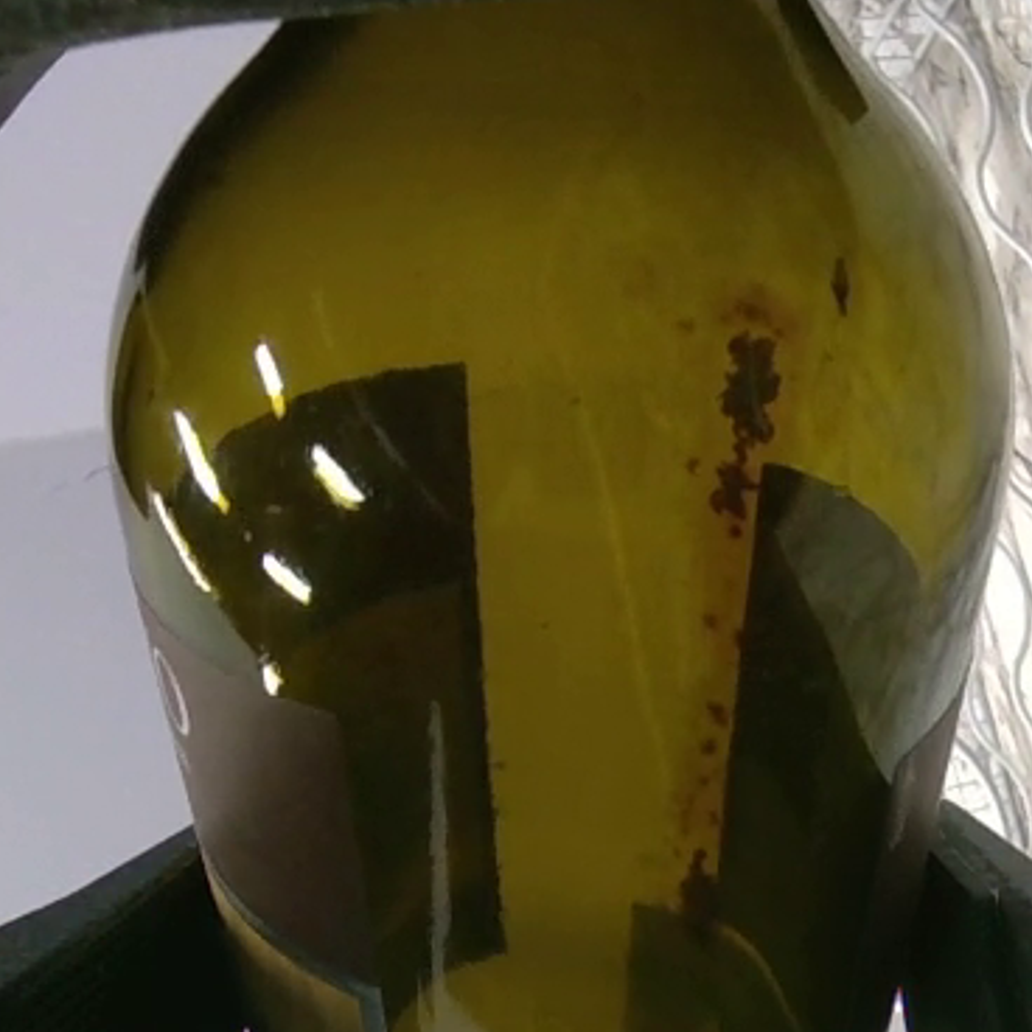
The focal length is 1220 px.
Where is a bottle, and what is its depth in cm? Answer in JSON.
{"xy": [556, 424], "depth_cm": 7.6}
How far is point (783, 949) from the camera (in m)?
0.097
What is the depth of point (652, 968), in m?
0.093
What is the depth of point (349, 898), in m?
0.092
